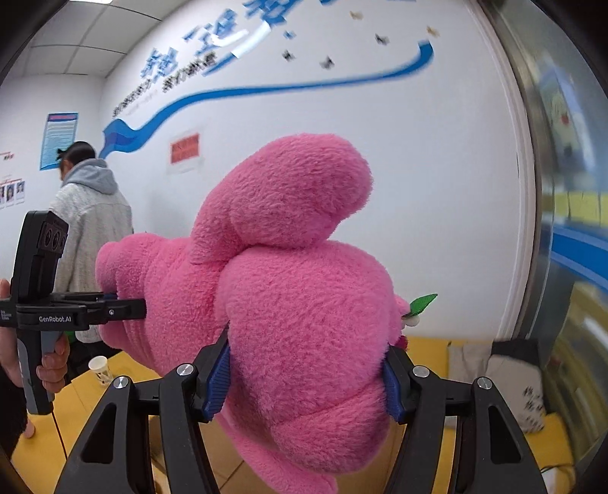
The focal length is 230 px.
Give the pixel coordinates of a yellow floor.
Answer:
[76, 418]

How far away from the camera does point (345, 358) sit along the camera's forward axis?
3.59 inches

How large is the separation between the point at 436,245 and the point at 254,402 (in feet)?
2.314

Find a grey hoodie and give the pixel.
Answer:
[91, 212]

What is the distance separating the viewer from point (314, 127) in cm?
68.6

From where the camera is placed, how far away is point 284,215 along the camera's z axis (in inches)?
4.53

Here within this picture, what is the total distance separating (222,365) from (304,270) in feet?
0.192

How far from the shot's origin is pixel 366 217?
27.66 inches

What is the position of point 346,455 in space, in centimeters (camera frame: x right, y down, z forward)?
(2.1, 8.7, 7.6)

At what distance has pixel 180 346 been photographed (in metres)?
0.133

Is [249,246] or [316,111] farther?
[316,111]

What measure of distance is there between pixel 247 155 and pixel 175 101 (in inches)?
25.17

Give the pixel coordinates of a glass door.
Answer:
[562, 190]

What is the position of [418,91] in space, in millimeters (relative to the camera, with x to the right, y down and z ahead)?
(371, -541, 519)

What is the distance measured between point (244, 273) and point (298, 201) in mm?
45

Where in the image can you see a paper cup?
[100, 370]

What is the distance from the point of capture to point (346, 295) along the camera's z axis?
0.339ft

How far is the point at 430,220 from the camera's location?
624 mm

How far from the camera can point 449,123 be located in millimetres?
514

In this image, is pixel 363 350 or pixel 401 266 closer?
pixel 363 350

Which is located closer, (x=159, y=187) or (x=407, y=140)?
(x=407, y=140)
